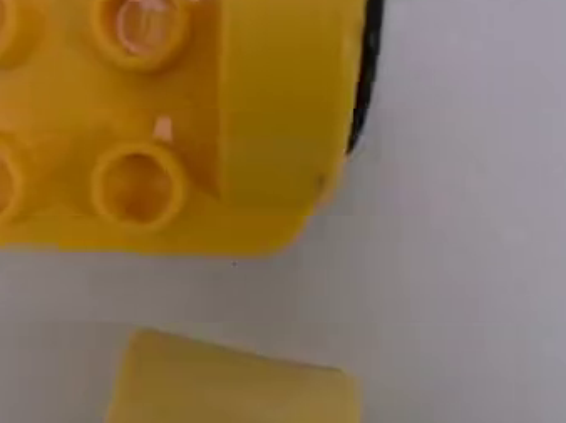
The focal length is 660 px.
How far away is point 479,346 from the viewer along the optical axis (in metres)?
0.10

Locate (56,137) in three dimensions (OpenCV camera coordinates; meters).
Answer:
(-0.023, -0.008, 0.065)

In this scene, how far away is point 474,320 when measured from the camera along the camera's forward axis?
0.10 metres

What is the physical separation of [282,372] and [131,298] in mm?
25

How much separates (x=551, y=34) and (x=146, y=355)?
6.5 cm

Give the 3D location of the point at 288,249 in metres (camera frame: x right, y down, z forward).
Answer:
(0.001, 0.005, 0.091)

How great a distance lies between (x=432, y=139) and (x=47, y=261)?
0.06m

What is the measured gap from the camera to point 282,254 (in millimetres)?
91

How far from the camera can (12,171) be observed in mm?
63

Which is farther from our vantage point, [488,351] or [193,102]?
[488,351]

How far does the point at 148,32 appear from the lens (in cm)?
6.3

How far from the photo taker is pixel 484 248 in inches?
3.66

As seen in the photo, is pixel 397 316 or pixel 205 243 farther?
pixel 397 316

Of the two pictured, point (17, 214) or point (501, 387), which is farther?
point (501, 387)

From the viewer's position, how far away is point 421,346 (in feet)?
0.31

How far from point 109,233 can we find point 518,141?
5.5 centimetres

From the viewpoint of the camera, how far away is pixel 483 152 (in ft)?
0.30

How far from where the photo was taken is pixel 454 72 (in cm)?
8.9

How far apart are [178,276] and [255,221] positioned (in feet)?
0.08

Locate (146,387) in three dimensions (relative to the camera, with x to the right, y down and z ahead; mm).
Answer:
(-17, 21, 77)
